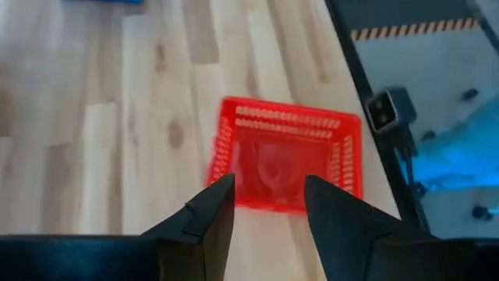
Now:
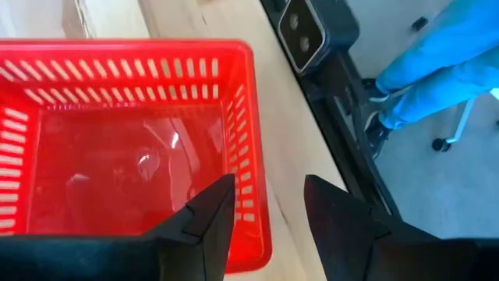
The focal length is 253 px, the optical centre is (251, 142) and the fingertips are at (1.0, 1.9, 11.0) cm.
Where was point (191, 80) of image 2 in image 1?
[320, 129]
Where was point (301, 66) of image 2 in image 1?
[377, 129]
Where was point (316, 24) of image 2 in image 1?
[393, 110]
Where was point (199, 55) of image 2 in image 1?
[329, 117]
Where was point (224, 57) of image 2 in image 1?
[343, 121]
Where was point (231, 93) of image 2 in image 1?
[340, 139]
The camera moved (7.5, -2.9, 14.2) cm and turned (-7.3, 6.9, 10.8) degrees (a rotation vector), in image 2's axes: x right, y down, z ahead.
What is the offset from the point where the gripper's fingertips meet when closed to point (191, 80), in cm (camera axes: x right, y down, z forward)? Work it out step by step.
Same point in image 1: (320, 129)
Lens distortion: small
Without the rotation = (320, 129) rotated by (7.3, -6.9, -10.8) degrees = (283, 87)
Disparity in x = 283 - 191 = 92 px
Pixels from centre = 283 - 251 = 32 px
Depth = (focal length · move right - pixels from centre · move ahead) / disparity = (253 · 7.5 - 32 · 14.2) / 92 = (1897.5 - 454.4) / 92 = 1443.1 / 92 = 15.7 cm
Right of the camera = (x - centre x) · depth / focal length = (191 - 251) · 15.7 / 253 = -3.7 cm
Down from the camera = (y - centre y) · depth / focal length = (80 - 142) · 15.7 / 253 = -3.8 cm
Offset = (right, down, depth) - fingertips = (-3.7, -3.8, 15.7) - (1.0, 1.9, 11.0) = (-4.7, -5.7, 4.7) cm
Would closing now pinch that exact spot? no
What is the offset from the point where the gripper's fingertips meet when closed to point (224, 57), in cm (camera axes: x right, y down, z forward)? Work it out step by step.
Same point in image 1: (343, 121)
Lens distortion: small
Without the rotation = (343, 121) rotated by (7.3, -6.9, -10.8) degrees = (303, 75)
Disparity in x = 303 - 224 = 79 px
Pixels from centre = 303 - 251 = 52 px
Depth = (focal length · move right - pixels from centre · move ahead) / disparity = (253 · 7.5 - 52 · 14.2) / 79 = (1897.5 - 738.4) / 79 = 1159.1 / 79 = 14.7 cm
Right of the camera = (x - centre x) · depth / focal length = (224 - 251) · 14.7 / 253 = -1.6 cm
Down from the camera = (y - centre y) · depth / focal length = (57 - 142) · 14.7 / 253 = -4.9 cm
Offset = (right, down, depth) - fingertips = (-1.6, -4.9, 14.7) - (1.0, 1.9, 11.0) = (-2.6, -6.8, 3.7) cm
Would closing now pinch that exact spot? no
